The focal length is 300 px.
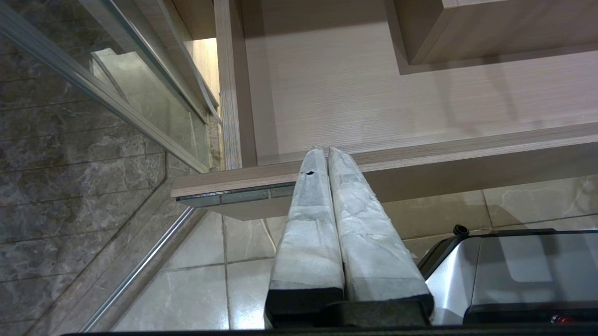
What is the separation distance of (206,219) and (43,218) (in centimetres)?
29.7

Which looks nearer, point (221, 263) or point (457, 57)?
point (457, 57)

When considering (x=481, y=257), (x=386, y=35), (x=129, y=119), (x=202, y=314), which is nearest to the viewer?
(x=129, y=119)

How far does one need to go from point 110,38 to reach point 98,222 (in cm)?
37.5

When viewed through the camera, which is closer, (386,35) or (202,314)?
(386,35)

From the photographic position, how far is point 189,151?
48.4 cm

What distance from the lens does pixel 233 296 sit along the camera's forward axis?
55.0 cm

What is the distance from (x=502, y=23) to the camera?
364mm

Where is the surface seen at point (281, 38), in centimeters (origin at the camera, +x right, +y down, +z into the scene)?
(-1.9, -19.2, 43.8)

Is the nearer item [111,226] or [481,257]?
[481,257]

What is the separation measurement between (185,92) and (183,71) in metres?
0.037

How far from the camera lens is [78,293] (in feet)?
1.724

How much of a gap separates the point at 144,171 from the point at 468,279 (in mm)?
575

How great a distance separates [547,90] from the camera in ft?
1.410

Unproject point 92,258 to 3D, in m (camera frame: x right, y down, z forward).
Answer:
(-0.366, 0.163, 0.540)

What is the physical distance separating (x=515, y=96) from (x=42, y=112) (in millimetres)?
859

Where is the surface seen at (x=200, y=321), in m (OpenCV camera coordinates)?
(-0.171, 0.277, 0.537)

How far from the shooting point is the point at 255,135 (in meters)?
0.402

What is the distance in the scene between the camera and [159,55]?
41.7cm

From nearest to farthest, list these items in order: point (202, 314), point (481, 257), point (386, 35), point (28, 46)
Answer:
point (28, 46), point (481, 257), point (386, 35), point (202, 314)

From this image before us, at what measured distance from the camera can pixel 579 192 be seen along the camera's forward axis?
62.7 cm

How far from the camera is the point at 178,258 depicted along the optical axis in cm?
56.1

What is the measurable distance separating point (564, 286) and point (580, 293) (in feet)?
0.061
